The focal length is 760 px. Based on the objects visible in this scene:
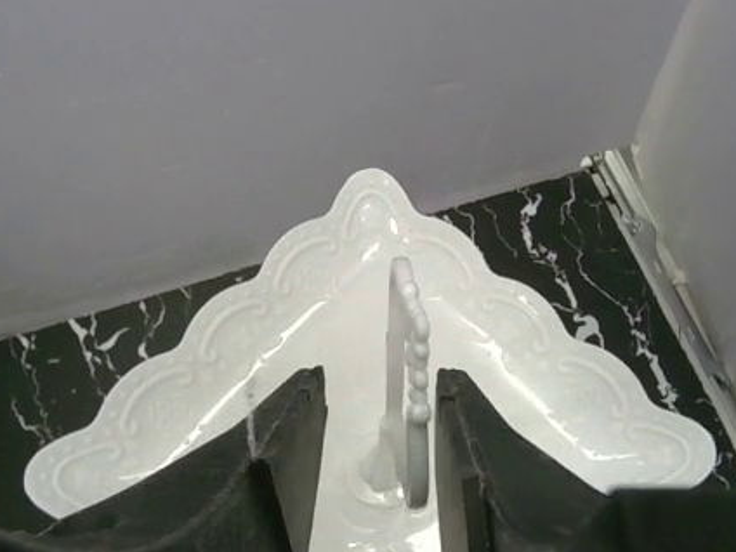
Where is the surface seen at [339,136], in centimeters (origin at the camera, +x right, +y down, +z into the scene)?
(-1.7, -8.7, 47.7)

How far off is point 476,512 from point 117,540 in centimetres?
3.6

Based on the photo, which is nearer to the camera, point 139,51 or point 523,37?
point 139,51

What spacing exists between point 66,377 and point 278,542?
44.4 cm

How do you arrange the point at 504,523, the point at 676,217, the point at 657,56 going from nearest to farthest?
the point at 504,523
the point at 657,56
the point at 676,217

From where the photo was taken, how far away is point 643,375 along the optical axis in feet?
1.65

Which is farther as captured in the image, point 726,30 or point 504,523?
point 726,30

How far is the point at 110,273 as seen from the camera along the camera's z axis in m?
0.51

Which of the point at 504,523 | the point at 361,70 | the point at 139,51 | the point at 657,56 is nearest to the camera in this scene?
the point at 504,523

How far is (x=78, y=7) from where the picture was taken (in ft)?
1.16

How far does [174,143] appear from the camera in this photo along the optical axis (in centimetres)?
43.9

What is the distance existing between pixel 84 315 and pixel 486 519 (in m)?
0.49

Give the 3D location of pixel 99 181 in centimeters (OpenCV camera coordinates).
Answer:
(-15.4, -5.4, 44.6)

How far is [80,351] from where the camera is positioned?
51.2 cm

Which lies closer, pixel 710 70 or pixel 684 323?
pixel 710 70

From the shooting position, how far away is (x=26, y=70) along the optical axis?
0.37 metres

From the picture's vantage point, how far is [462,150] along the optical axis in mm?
526

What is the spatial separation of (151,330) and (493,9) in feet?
0.99

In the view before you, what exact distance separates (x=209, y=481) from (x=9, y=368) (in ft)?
1.55

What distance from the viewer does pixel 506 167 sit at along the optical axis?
0.56 m

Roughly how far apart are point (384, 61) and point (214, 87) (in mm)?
97

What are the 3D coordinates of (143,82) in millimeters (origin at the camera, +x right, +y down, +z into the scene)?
(-115, -100, 398)

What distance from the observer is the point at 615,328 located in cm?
51.9
